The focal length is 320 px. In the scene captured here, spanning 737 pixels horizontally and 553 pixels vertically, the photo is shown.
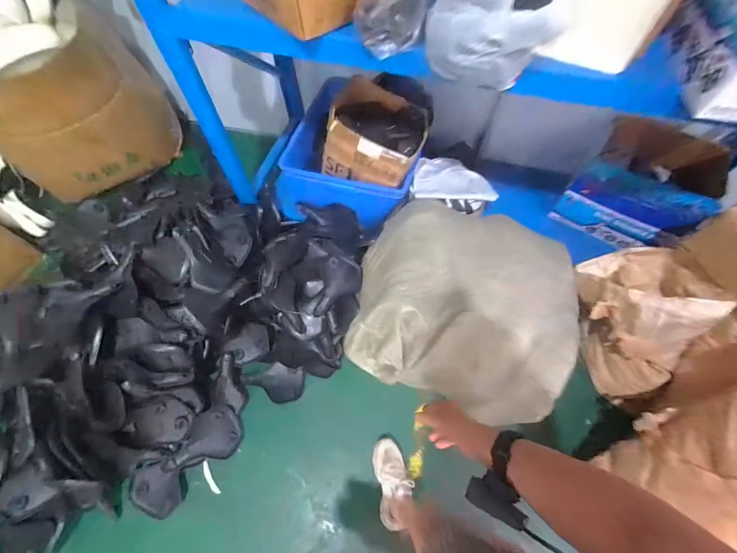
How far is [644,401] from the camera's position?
1073 mm

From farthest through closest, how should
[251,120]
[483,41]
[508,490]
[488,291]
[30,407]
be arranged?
[251,120]
[30,407]
[488,291]
[483,41]
[508,490]

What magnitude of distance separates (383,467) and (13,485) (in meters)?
1.168

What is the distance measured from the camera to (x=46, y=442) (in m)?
0.971

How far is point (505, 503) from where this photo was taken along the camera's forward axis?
1.289 ft

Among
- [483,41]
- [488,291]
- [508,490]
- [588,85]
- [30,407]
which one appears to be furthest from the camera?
[30,407]

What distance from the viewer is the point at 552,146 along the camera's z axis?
4.808ft

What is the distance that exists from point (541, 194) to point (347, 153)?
0.949 meters

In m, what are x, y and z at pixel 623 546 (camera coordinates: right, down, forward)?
(0.215, 0.227, 0.266)

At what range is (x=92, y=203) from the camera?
4.996 feet

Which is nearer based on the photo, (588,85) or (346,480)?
(588,85)

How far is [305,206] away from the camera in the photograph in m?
1.362

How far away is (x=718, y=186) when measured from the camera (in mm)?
1313

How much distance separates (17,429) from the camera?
101.6 cm

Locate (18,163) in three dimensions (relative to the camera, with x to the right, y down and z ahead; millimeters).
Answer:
(-1559, -502, 1406)

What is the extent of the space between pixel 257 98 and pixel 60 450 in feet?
6.029

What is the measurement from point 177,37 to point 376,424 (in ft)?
4.487

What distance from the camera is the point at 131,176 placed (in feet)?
5.196

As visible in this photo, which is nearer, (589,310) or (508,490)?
(508,490)

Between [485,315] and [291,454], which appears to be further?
[291,454]

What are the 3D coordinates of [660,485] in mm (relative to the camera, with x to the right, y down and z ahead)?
(667, 478, 721)

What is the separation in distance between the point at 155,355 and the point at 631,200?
1812 mm

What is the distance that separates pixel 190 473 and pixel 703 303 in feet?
5.265
